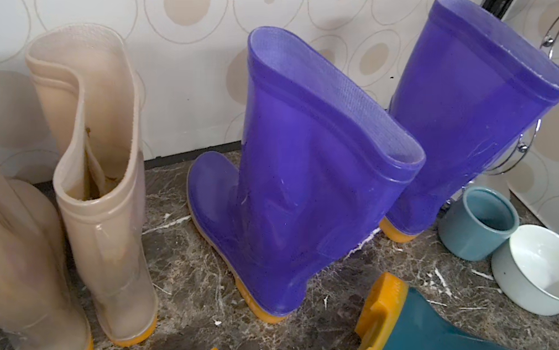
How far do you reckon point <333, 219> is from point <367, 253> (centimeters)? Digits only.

25.5

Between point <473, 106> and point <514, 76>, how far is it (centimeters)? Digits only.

4.6

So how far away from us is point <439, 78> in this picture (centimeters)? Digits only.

41.7

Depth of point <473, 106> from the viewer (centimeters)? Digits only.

39.0

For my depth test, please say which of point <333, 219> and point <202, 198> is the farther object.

point <202, 198>

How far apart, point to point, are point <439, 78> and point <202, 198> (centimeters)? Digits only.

30.7

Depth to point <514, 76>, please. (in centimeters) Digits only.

35.1

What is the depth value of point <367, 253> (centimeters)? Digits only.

52.3

